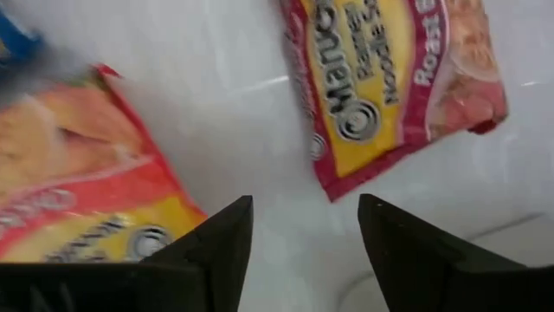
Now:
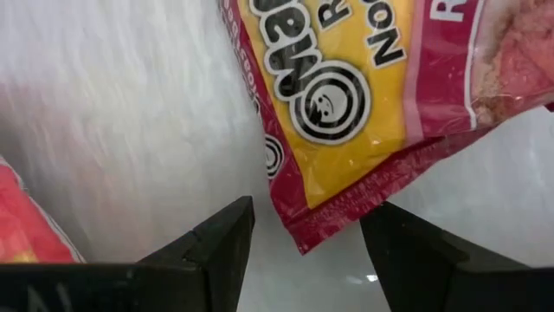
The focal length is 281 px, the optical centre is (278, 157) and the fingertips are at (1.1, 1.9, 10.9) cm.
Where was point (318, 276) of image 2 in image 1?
[339, 216]
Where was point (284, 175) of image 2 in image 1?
[325, 157]
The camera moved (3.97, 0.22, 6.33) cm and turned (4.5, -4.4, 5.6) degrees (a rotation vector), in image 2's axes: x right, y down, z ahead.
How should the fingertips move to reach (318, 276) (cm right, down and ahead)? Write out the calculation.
Match in image 1: (339, 216)
Lens distortion: small
Without the rotation = (339, 216) rotated by (-4.5, 4.4, -5.6) degrees = (370, 233)
Shift in x = 370 - 318 = 52 px
Pixels from centre = 370 - 278 = 92 px
Depth = (focal length * move right - pixels from centre * move ahead) / shift = (281 * 3.97 - 92 * 6.33) / 52 = (1115.57 - 582.36) / 52 = 533.21 / 52 = 10.3 cm
Right of the camera = (x - centre x) * depth / focal length = (318 - 278) * 10.3 / 281 = 1.5 cm
Down from the camera = (y - centre y) * depth / focal length = (276 - 157) * 10.3 / 281 = 4.4 cm
Offset = (right, down, depth) - fingertips = (1.5, 4.4, 10.3) - (1.1, 1.9, 10.9) = (0.4, 2.5, -0.6) cm
Between the fingers? no
